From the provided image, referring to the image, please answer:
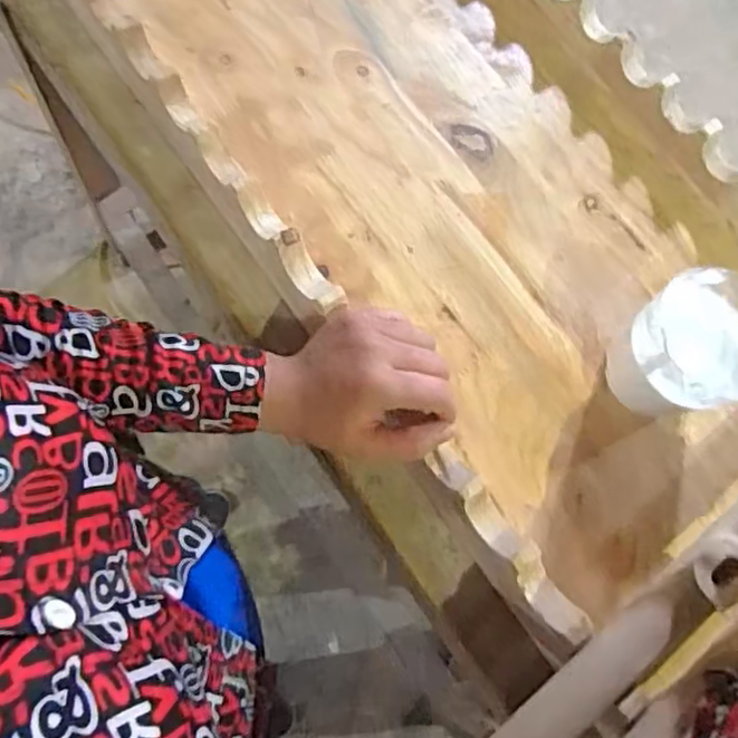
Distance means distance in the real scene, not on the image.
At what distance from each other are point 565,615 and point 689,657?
0.314 feet

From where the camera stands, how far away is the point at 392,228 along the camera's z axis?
1.722 ft

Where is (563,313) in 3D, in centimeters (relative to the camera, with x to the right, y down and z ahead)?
(14.7, -4.5, 52.6)

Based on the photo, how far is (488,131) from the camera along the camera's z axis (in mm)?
563

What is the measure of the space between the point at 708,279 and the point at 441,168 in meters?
0.21

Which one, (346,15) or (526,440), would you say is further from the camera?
(346,15)

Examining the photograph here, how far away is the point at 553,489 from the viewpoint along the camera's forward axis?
19.16 inches

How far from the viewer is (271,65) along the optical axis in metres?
0.55

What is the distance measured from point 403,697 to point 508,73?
1142 mm

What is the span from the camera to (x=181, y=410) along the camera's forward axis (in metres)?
0.43

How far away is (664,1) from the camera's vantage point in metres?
0.66

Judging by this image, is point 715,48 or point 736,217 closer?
point 736,217

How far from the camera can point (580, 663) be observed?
0.41m

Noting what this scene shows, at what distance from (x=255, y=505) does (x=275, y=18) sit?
3.278 feet

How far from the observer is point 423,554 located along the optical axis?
1.612ft

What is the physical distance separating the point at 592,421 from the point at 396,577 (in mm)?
924

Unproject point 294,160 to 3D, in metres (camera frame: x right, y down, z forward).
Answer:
(-0.057, -0.163, 0.526)

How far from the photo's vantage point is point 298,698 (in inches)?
53.83

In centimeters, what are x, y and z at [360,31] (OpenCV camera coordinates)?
(-0.8, -28.5, 56.6)

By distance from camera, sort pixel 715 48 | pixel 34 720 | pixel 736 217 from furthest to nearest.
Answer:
pixel 715 48, pixel 736 217, pixel 34 720

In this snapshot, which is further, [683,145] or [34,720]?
[683,145]

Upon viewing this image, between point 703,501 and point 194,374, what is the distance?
36.7cm

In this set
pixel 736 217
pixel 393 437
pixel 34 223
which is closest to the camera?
pixel 393 437
